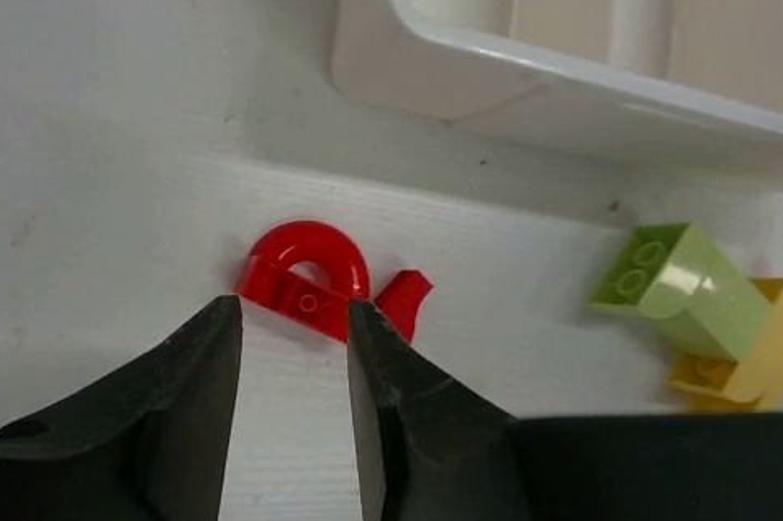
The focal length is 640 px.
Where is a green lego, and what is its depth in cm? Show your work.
Position in the image: (670, 277)
Edges: (621, 254), (764, 325)
Size in pixels = sqrt((764 - 621)^2 + (325 - 254)^2) = 160 px
Real size ≈ 6.6 cm
Depth = focal length * real size / size in pixels = 640 * 6.6 / 160 = 26.4 cm
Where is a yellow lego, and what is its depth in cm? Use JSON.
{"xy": [751, 385], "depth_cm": 27.2}
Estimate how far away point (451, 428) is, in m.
0.07
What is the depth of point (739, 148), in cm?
22.9
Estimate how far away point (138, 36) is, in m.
0.23
